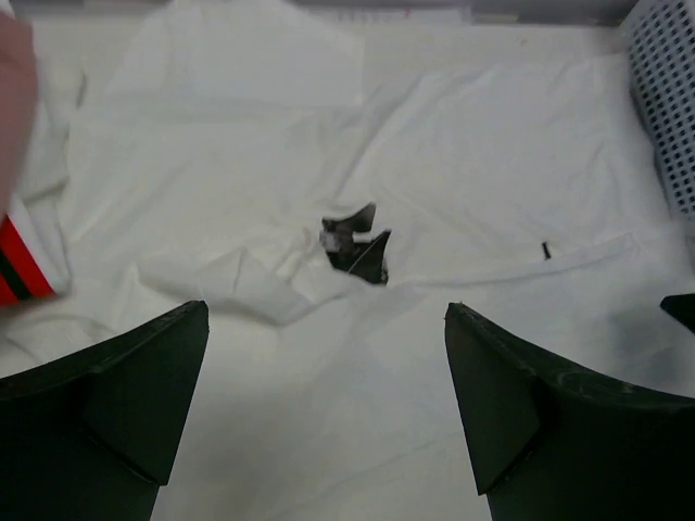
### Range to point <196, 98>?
0.342 m

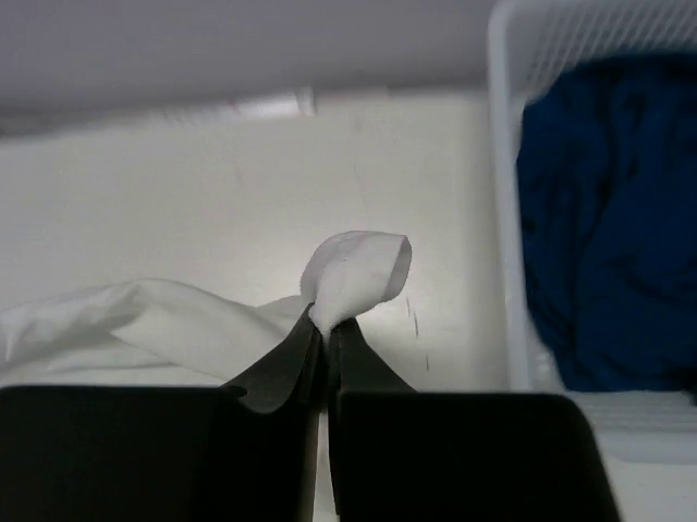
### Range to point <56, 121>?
0.495 m

